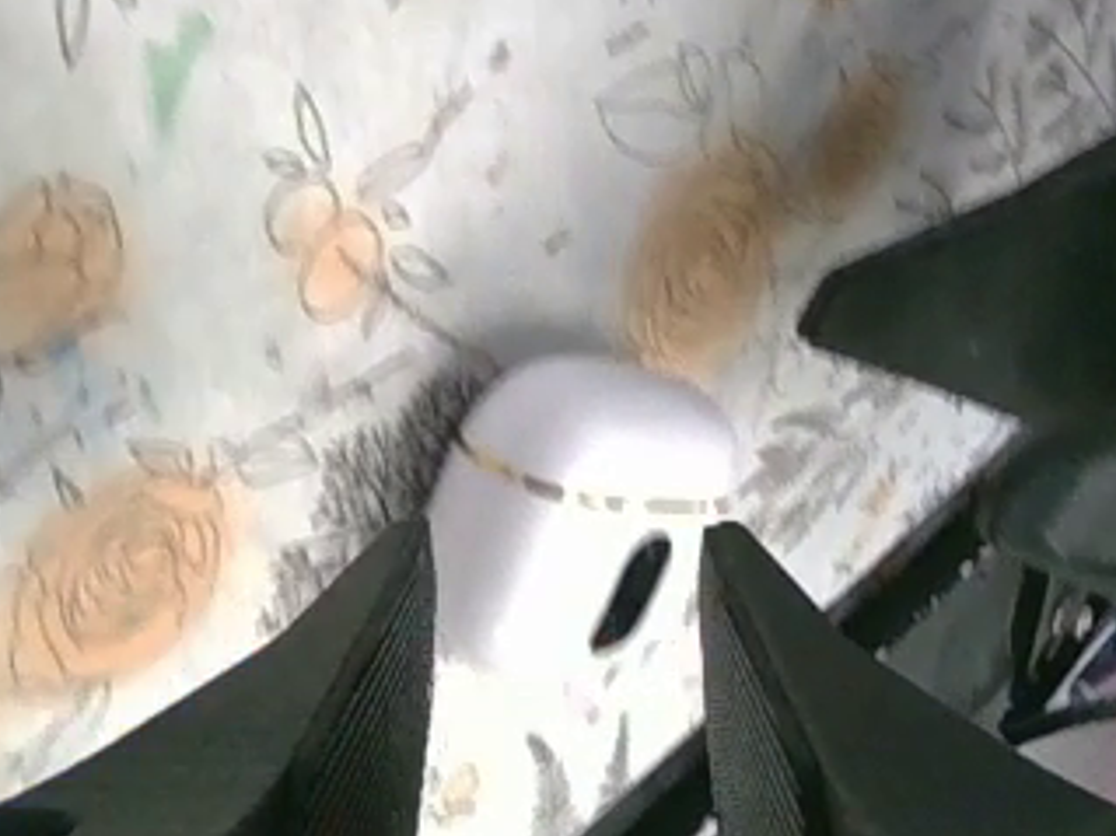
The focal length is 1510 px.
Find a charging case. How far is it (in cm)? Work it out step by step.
Position in the image: (592, 470)
Edge pixels: (521, 680), (626, 365)
Span in the image = sqrt((626 - 521)^2 + (680 - 365)^2) = 332 px
Real span ≈ 4.4 cm
Distance from the camera = focal length * real span / span in the image = 1510 * 4.4 / 332 = 20.0 cm
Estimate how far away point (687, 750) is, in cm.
30.8
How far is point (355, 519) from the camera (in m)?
0.194
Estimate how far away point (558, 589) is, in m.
0.197
